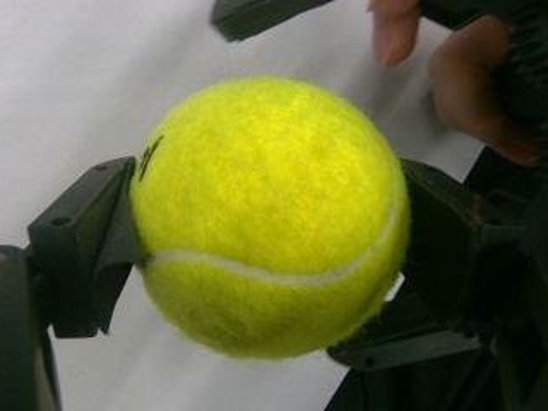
<question>What's the z-distance of the fuzzy yellow tennis ball at (268,213) from the camera in centimetres? Leave out the unit. Don't guess: give "missing" if it isn't shown.</question>
<answer>6.3</answer>
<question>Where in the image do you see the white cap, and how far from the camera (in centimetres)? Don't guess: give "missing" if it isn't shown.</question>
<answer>missing</answer>
